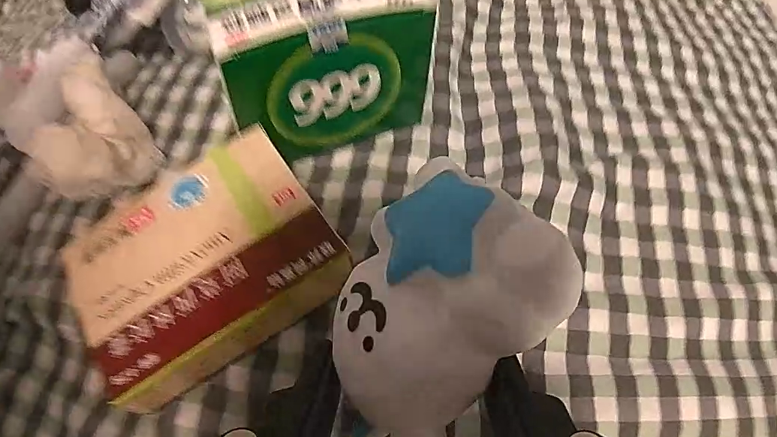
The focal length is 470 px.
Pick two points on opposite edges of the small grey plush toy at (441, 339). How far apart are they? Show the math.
Real size ≈ 4.0 cm
Edges: (354, 271), (490, 377)
Apparent size = √((490 − 354)² + (377 − 271)²) = 172 px
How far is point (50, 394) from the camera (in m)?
0.15
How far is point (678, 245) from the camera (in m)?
0.20
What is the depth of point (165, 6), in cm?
22.2
